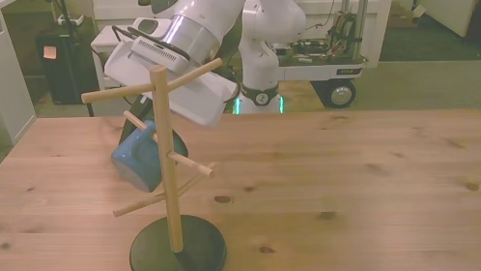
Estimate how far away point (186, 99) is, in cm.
55.2
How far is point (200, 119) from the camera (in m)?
0.541
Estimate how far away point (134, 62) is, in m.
0.585
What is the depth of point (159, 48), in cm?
58.0
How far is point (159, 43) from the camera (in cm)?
57.6
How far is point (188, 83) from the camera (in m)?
0.560
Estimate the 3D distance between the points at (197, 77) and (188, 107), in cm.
4.7
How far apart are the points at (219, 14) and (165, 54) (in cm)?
10.0
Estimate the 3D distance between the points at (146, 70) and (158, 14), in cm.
11.7
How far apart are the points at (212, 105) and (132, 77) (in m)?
0.134
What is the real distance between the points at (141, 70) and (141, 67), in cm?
0.5
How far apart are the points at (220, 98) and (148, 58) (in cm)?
13.4
